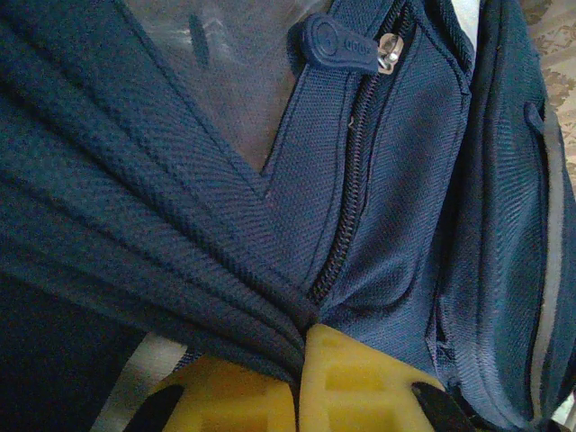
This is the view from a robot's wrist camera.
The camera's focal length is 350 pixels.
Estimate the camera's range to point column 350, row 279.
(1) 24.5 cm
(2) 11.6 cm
2
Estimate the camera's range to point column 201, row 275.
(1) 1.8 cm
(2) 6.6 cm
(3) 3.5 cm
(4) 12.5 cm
2
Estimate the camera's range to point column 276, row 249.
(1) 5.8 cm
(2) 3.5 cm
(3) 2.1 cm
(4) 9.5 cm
4
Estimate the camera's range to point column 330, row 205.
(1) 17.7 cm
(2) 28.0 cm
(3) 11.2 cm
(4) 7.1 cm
3
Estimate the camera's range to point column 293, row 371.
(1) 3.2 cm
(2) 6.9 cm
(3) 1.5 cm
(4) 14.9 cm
2
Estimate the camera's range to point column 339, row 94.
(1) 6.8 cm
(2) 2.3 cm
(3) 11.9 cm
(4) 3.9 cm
3
